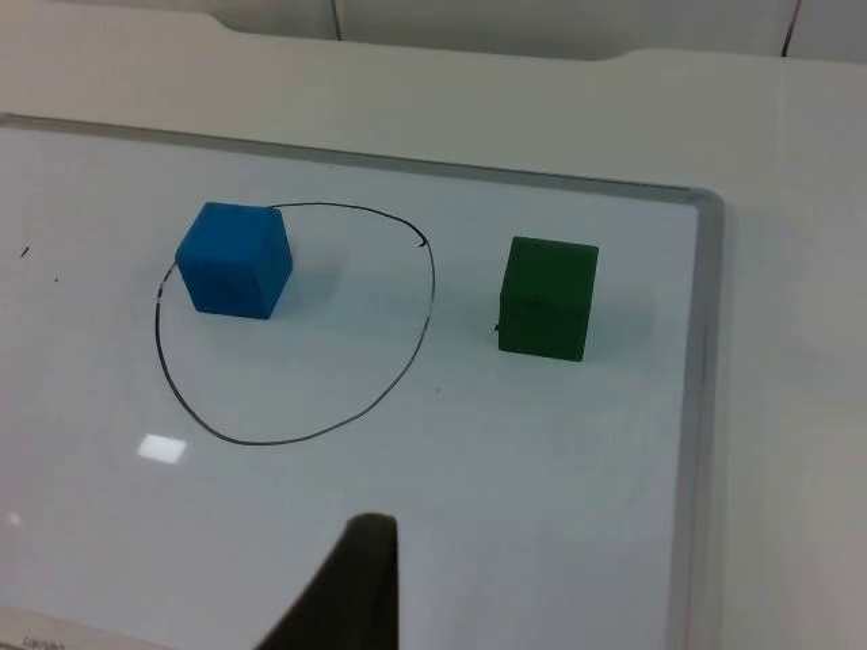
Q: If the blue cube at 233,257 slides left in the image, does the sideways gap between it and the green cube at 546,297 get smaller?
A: No.
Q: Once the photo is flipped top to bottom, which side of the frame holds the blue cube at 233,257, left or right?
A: Left.
